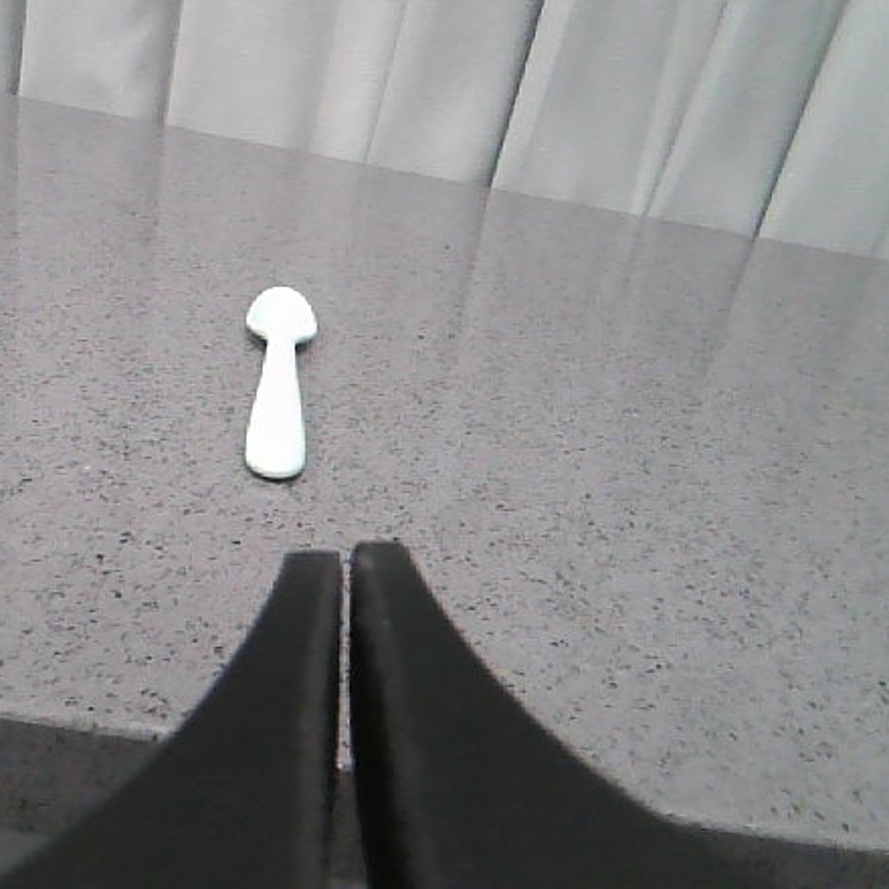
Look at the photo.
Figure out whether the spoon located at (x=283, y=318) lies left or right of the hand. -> left
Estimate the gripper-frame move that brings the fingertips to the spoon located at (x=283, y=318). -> 0.019 metres to the left, 0.078 metres down, 0.334 metres forward
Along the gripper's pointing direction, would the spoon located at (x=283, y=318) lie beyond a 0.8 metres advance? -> no
